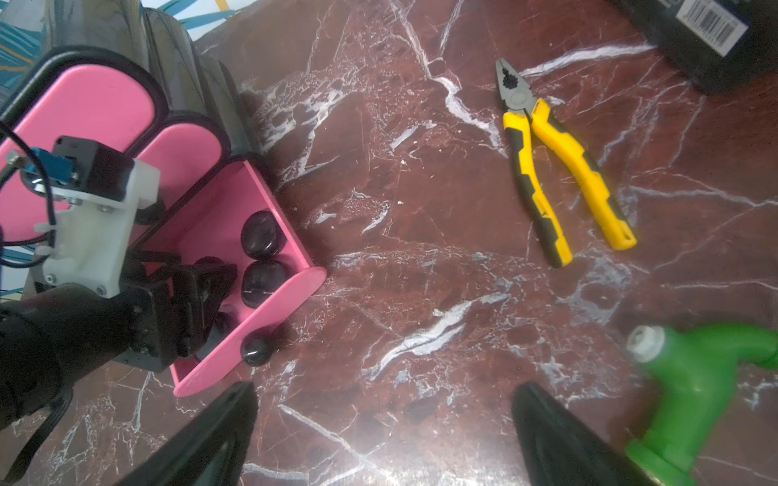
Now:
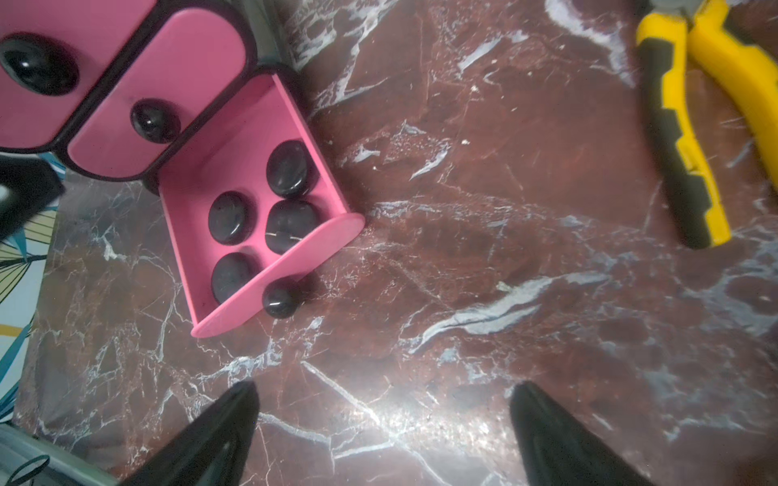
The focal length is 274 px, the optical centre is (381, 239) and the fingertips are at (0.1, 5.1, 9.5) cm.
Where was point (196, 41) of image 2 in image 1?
[181, 145]
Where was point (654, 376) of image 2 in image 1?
[547, 367]
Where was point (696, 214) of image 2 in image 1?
[550, 244]
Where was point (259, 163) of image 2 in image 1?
[233, 232]
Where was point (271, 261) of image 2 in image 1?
[247, 314]
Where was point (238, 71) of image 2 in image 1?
[215, 161]
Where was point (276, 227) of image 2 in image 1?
[251, 285]
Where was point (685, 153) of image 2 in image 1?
[538, 203]
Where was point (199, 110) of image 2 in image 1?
[181, 194]
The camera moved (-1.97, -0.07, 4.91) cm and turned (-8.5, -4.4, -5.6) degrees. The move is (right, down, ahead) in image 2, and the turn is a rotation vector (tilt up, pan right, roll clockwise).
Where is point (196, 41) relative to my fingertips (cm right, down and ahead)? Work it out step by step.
Same point in image 1: (181, 145)
Lens distortion: small, but non-square pixels can throw off triangulation
Estimated depth: about 19.0 cm
Right of the camera: about -12.9 cm
Down from the camera: about -12.8 cm
From the fingertips = (right, down, depth) - fingertips = (-12.9, -12.8, 19.0) - (0.1, 5.1, 9.5) = (-13.0, -17.9, 9.5) cm
Between the fingers? no
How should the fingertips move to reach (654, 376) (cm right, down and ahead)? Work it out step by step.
Same point in image 1: (547, 367)
Lens distortion: small
Corrected for the turn = (547, 367) rotated by (8.5, 4.4, 5.6) degrees = (554, 341)
Disparity in x = 554 - 654 = -100 px
Pixels from centre = 554 - 381 = 173 px
Depth = (focal length * move right - pixels from centre * move ahead) / disparity = (274 * (-1.97) - 173 * 4.91) / (-100) = (-539.78 - 849.43) / (-100) = -1389.21 / (-100) = 13.9 cm
Right of the camera: about 13.9 cm
Down from the camera: about 6.5 cm
From the fingertips = (right, down, depth) - fingertips = (13.9, 6.5, 13.9) - (0.1, 5.1, 9.5) = (13.8, 1.4, 4.4) cm
Between the fingers? no
